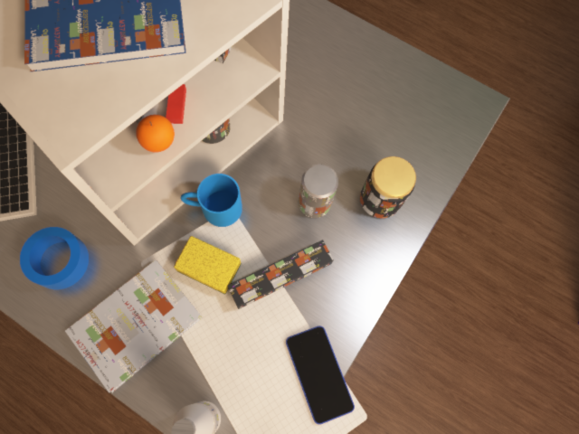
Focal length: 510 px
The 3D distance between the sponge near x=207, y=264 and the mug near x=217, y=199 comes to 0.145 m.
The 3D distance between the spot at pixel x=444, y=247 and the phone near x=319, y=375 comes to 0.952 m.
The 3D distance between the book near x=133, y=325 and the spot at pixel x=123, y=146 comes to 0.327 m.
